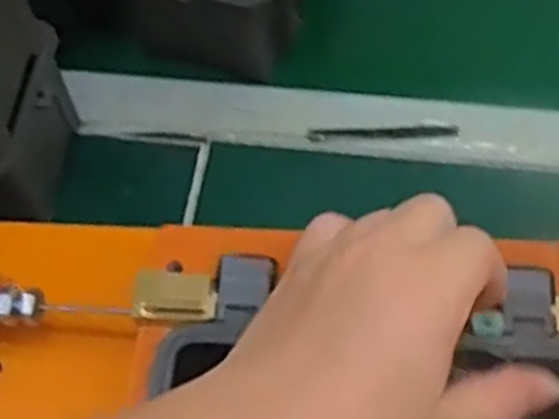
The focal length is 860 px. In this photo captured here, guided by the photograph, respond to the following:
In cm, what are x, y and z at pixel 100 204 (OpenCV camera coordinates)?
(-10.8, -0.4, 53.7)

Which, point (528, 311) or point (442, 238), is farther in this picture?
point (528, 311)

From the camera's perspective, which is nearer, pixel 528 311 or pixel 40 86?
pixel 528 311

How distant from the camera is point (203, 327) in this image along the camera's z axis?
34.4 centimetres

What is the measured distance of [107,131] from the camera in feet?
1.726

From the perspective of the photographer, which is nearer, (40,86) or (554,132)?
(40,86)

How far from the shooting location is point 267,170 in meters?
0.513

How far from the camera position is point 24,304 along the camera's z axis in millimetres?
351

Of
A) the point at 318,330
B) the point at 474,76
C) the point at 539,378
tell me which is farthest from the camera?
the point at 474,76

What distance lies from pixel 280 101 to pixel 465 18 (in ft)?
1.512

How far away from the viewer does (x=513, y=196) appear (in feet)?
1.630

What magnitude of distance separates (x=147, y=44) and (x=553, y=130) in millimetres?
273

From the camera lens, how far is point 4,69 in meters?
0.420

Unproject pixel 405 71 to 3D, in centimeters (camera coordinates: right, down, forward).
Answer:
(14.4, -15.8, 96.3)

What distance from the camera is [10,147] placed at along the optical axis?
0.427m

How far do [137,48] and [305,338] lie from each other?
37.2 cm

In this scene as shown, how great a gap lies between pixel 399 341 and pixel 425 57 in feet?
2.381

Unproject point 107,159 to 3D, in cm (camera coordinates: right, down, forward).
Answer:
(-10.4, -3.1, 53.4)

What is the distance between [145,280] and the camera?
0.358 m

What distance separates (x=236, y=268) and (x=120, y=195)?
20.9cm

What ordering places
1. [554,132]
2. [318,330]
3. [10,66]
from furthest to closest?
[554,132]
[10,66]
[318,330]

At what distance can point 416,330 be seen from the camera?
0.268 metres

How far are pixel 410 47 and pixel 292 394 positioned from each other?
0.745 m
